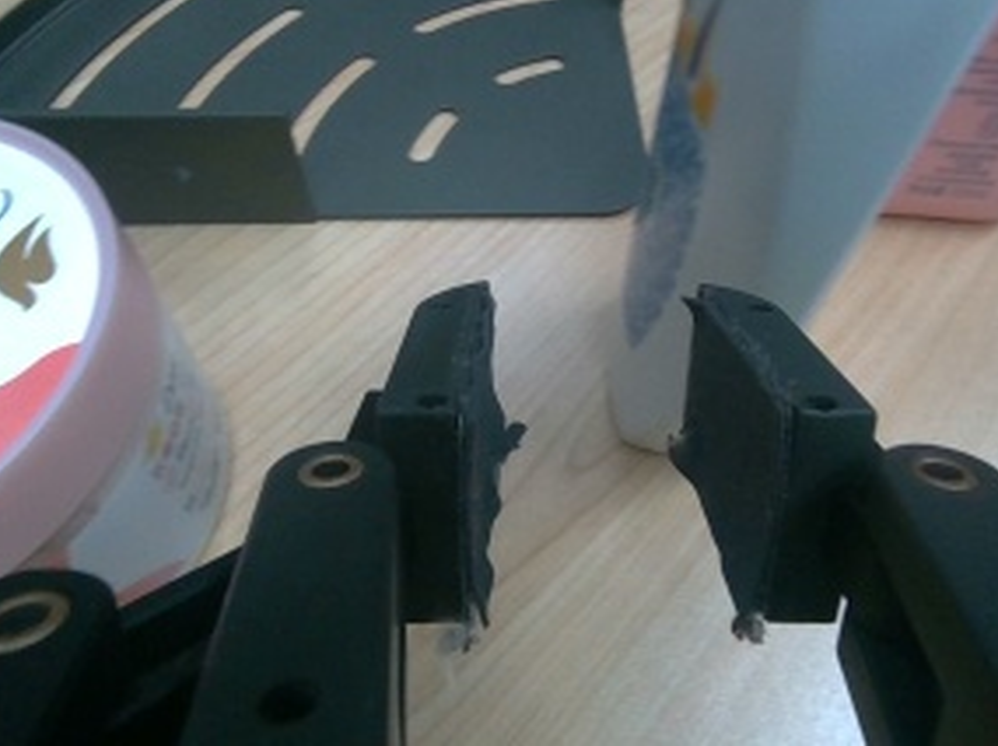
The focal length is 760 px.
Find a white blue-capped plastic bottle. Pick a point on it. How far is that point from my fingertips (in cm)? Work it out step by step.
Where the fingertips would meet: pixel (586, 376), depth ≈ 11.4 cm
White blue-capped plastic bottle: pixel (761, 134), depth ≈ 9.9 cm
Ahead = object depth − fingertip depth = 9.9 − 11.4 = -1.5 cm
Right of the fingertips ≈ 2.2 cm
Down from the fingertips ≈ -3.2 cm
Total distance = √(ahead² + right² + down²) = √((-1.5)² + 2.2² + (-3.2)²) = 4.2 cm
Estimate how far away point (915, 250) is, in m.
0.22
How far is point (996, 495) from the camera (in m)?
0.07
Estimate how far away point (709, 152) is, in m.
0.11
